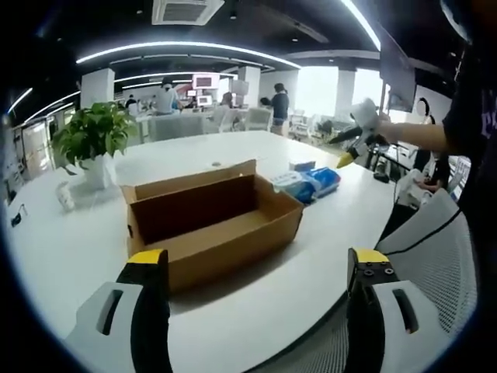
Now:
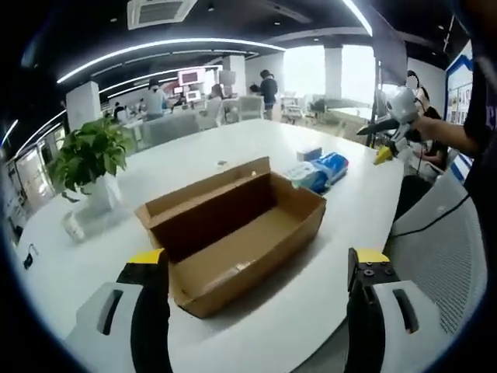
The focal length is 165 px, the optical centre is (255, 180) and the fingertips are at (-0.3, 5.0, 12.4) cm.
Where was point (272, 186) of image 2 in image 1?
[256, 189]
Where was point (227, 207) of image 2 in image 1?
[206, 199]
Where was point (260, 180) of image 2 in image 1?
[244, 181]
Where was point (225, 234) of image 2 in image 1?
[203, 225]
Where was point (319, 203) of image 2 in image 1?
[296, 208]
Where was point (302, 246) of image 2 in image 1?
[274, 249]
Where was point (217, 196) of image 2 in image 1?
[198, 187]
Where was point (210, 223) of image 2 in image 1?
[188, 211]
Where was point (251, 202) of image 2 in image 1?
[231, 200]
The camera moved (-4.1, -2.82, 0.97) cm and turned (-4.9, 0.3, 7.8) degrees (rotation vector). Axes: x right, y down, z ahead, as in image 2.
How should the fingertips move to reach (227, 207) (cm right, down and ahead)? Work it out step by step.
Same point in image 1: (206, 199)
Lens distortion: small
Corrected for the turn = (206, 199) rotated by (4.9, -0.3, -7.8) degrees = (208, 191)
Parallax in x = 208 - 227 = -19 px
Pixels from centre = 208 - 255 = -47 px
Depth = (focal length * move right - pixels from centre * move ahead) / parallax = (165 * (-4.1) - (-47) * 0.97) / (-19) = (-676.5 - (-45.59)) / (-19) = -630.91 / (-19) = 33.2 cm
Right of the camera ~ -5.8 cm
Down from the camera ~ 5.5 cm
From the fingertips = (right, down, depth) - fingertips = (-5.8, 5.5, 33.2) - (-0.3, 5.0, 12.4) = (-5.5, 0.5, 20.8) cm
Between the fingers? no
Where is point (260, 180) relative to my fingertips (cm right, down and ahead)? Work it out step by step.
Same point in image 1: (244, 181)
Lens distortion: small
Corrected for the turn = (244, 181) rotated by (4.9, -0.3, -7.8) degrees = (242, 168)
Parallax in x = 242 - 260 = -18 px
Pixels from centre = 242 - 255 = -13 px
Depth = (focal length * move right - pixels from centre * move ahead) / parallax = (165 * (-4.1) - (-13) * 0.97) / (-18) = (-676.5 - (-12.61)) / (-18) = -663.89 / (-18) = 36.9 cm
Right of the camera = (x - centre x) * depth / focal length = (260 - 255) * 36.9 / 165 = 1.1 cm
Down from the camera = (y - centre y) * depth / focal length = (180 - 180) * 36.9 / 165 = 0.0 cm
From the fingertips = (right, down, depth) - fingertips = (1.1, 0.0, 36.9) - (-0.3, 5.0, 12.4) = (1.4, -5.0, 24.5) cm
Between the fingers? no
